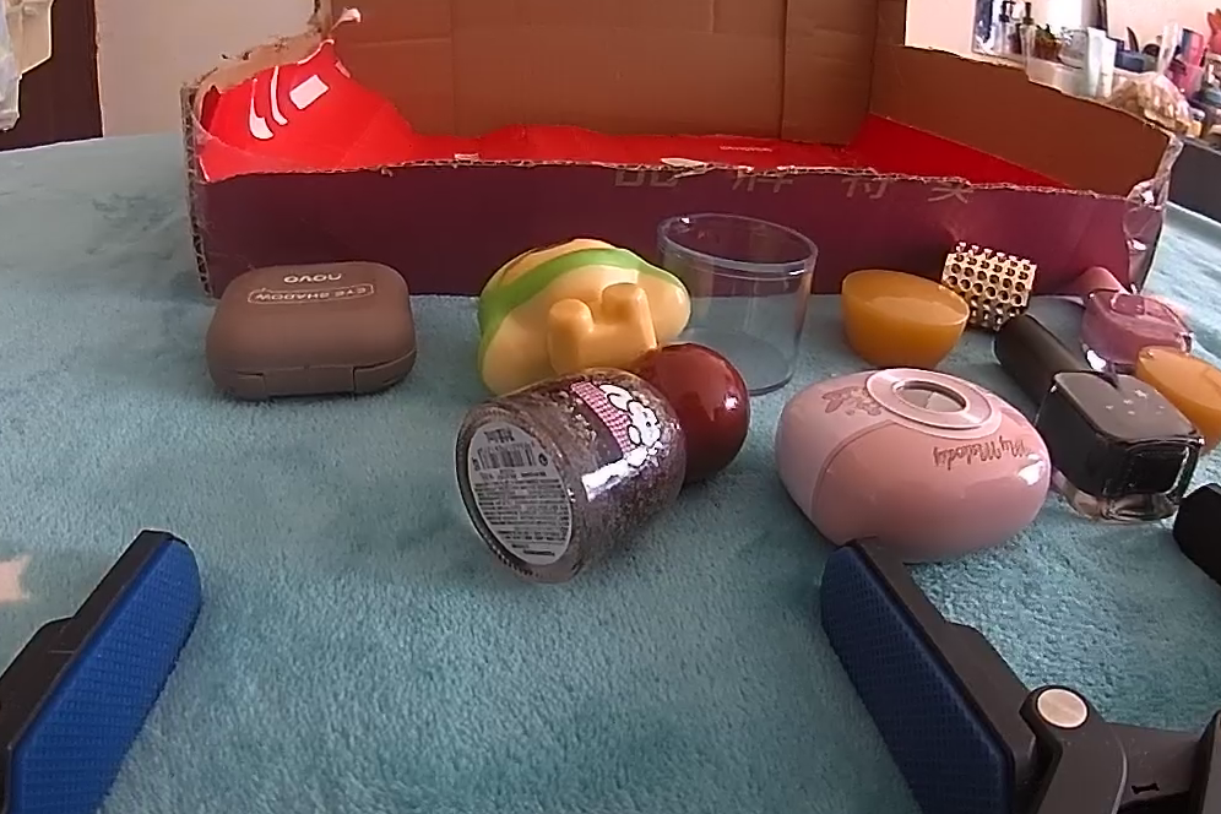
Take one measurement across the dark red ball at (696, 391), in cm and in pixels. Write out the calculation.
True size ~ 2.4 cm
Endpoints: (674, 343), (730, 463)
Size in pixels = sqrt((730 - 674)**2 + (463 - 343)**2) = 132 px
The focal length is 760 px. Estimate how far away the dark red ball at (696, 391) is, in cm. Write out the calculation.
Distance from the camera = focal length * true size / size in pixels = 760 * 2.4 / 132 = 13.8 cm
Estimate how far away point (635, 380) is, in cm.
12.1
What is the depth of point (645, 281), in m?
0.154
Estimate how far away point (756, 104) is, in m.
0.447
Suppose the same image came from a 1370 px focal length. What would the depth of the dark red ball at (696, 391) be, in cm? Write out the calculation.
Distance from the camera = focal length * true size / size in pixels = 1370 * 2.4 / 132 = 24.9 cm
